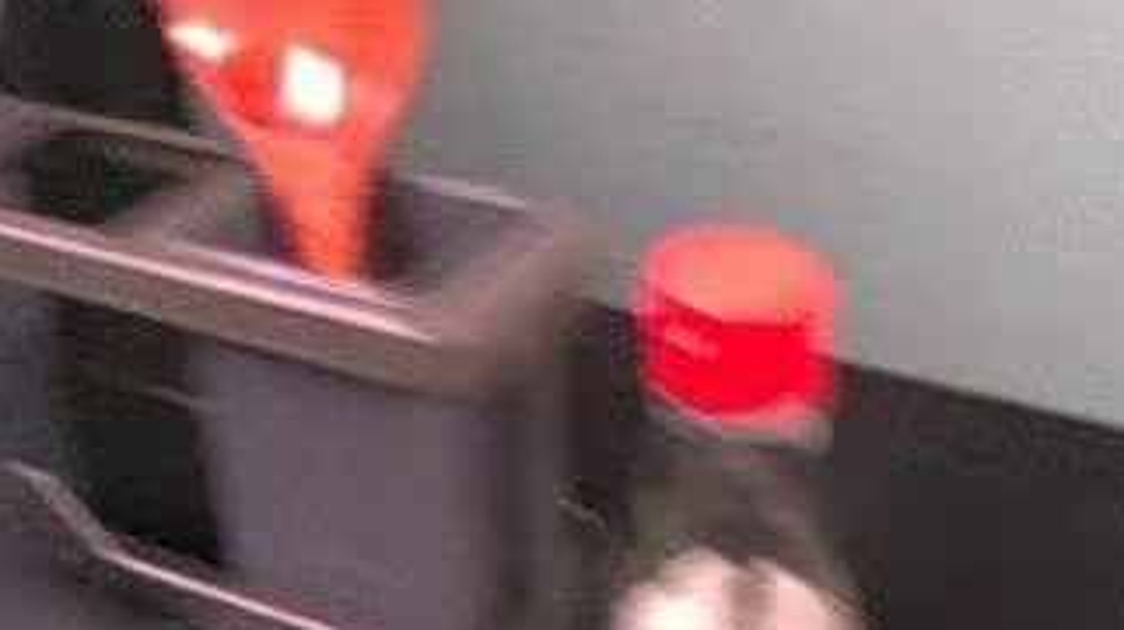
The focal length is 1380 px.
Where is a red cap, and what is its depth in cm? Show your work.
Location: (737, 302)
Endpoints: (642, 320), (831, 320)
Apparent span = 831 − 642 = 189 px
Physical span ≈ 3.3 cm
Depth = focal length × physical span / apparent span = 1380 × 3.3 / 189 = 24.1 cm
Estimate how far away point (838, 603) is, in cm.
26.9
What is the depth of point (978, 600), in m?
0.411
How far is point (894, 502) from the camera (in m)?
0.454
